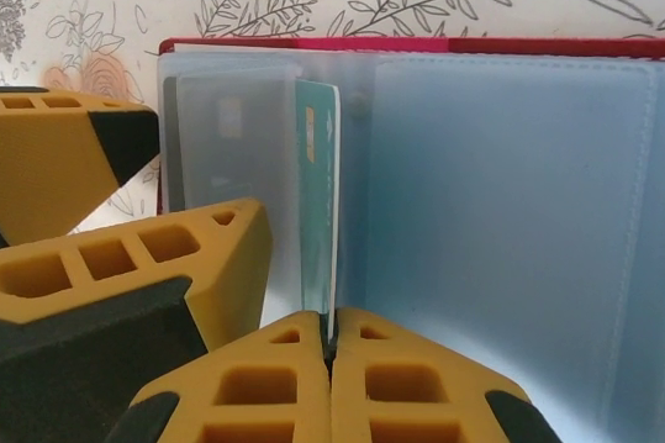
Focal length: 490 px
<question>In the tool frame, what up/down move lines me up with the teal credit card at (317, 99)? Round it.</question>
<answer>It's 4 centimeters up.</answer>
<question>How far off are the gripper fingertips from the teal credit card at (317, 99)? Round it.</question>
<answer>About 5 centimeters straight-line.</answer>
